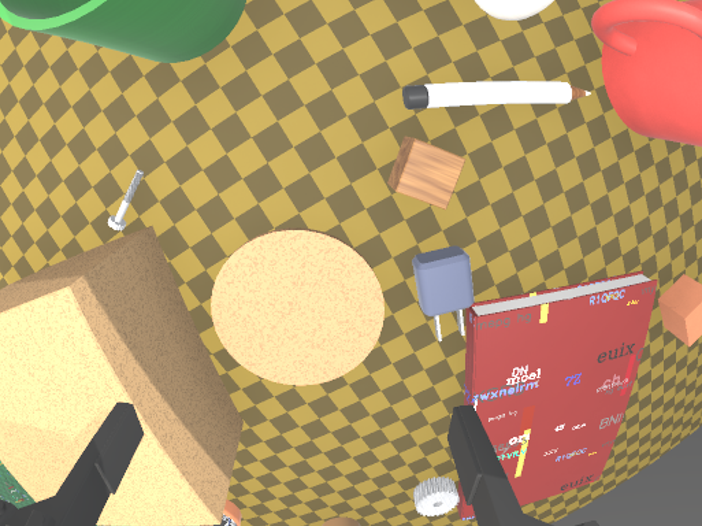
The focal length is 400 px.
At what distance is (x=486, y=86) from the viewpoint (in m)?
0.16

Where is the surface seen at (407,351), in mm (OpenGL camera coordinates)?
(32, -49, -220)

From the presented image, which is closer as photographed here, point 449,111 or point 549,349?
point 449,111

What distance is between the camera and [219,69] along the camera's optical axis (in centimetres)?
16.3

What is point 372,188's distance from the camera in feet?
0.61

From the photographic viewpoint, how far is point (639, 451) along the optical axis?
0.921 ft

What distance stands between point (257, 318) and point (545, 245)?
0.16m

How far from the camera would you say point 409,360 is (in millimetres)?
222

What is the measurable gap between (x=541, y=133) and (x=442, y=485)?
0.780ft

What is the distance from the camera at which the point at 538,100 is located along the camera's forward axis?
0.17 metres

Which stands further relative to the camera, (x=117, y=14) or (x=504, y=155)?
(x=504, y=155)

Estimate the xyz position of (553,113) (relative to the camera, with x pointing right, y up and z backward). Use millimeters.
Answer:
(104, 77, -178)

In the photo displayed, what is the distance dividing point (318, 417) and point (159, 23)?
21.9cm

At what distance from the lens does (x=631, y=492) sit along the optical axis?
1.335 ft

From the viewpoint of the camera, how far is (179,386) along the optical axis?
16.9cm

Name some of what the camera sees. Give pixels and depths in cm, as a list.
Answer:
- pen (489, 93): 16.4 cm
- charger (444, 284): 18.7 cm
- mug (136, 10): 8.5 cm
- book (556, 378): 21.7 cm
- cube (426, 173): 16.3 cm
- bolt (118, 218): 17.6 cm

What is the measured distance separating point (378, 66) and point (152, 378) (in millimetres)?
168

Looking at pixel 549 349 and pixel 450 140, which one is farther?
pixel 549 349
